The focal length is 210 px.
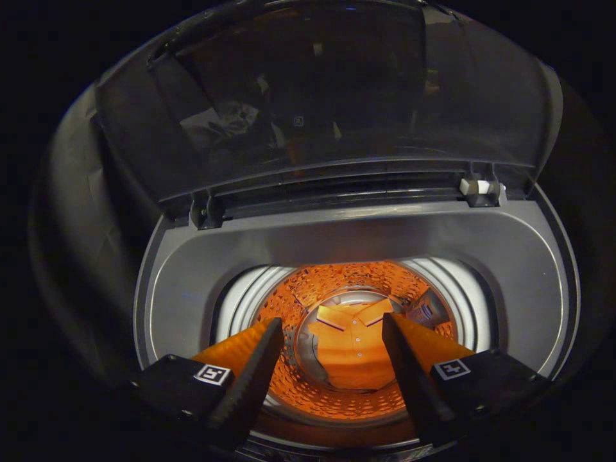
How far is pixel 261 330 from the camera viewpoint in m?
0.12

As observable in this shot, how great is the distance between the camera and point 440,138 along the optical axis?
111 millimetres

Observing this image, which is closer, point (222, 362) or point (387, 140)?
point (222, 362)

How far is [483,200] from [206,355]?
0.704 feet

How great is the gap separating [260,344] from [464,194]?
0.600ft

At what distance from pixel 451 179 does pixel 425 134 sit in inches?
1.92

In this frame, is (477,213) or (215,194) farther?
(215,194)

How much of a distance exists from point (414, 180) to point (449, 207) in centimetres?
3.6

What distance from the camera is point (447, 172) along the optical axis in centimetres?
12.9

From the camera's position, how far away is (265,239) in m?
0.17

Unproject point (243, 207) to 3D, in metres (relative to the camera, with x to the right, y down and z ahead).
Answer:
(-0.057, -0.024, 0.177)

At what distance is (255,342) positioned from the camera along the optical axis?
10.6 centimetres

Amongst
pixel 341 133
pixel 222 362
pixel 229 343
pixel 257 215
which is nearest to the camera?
pixel 222 362

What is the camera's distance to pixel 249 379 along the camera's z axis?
6.8cm

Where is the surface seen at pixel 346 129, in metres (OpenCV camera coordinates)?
(0.023, -0.076, 0.120)

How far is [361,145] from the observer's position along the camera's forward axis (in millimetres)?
128

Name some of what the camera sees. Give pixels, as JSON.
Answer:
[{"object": "drum", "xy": [325, 401]}, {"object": "lid", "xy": [325, 96]}, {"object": "shirt", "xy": [353, 350]}]

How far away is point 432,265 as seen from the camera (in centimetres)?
17.9
